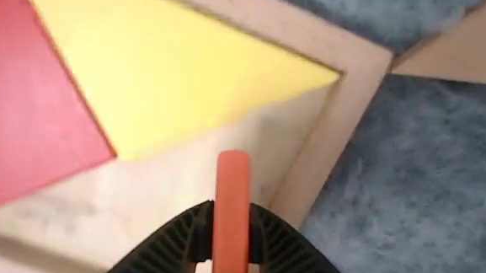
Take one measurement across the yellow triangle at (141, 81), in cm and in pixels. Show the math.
Real span ≈ 5.0 cm
Opposite edges: (113, 145), (178, 1)
Apparent span = √((178 − 113)² + (145 − 1)²) = 158 px
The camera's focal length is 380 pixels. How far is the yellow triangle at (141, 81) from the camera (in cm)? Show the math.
Distance = focal length × real span / apparent span = 380 × 5.0 / 158 = 12.0 cm
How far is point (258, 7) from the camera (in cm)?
10.3
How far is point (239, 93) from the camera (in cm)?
11.7
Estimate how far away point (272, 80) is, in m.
0.114
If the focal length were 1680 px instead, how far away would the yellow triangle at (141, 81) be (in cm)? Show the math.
Distance = focal length × real span / apparent span = 1680 × 5.0 / 158 = 53.2 cm
